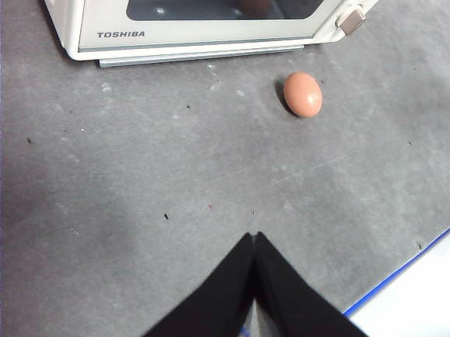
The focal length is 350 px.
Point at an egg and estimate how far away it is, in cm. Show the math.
Position in the image: (303, 95)
Edge pixels: (303, 72), (303, 116)
Size in the image = 116 - 72 = 44 px
Physical size ≈ 5.4 cm
Distance from the camera = focal length × physical size / size in the image = 350 × 5.4 / 44 = 43.0 cm
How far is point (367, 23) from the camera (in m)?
0.64
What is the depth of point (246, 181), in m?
0.37
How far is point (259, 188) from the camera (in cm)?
37.0
